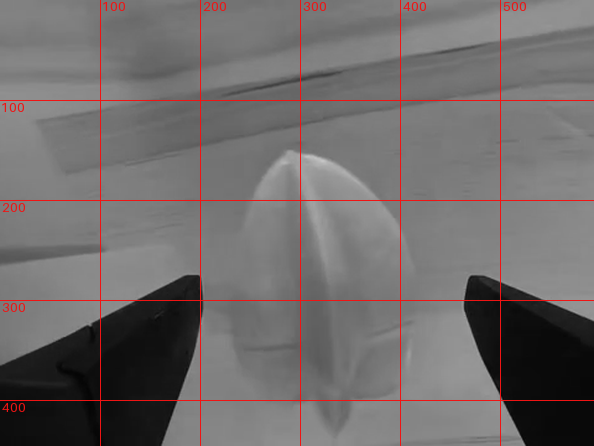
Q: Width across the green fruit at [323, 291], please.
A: Around 48 mm, I'd say.
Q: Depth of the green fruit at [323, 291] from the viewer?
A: The depth is 96 mm.
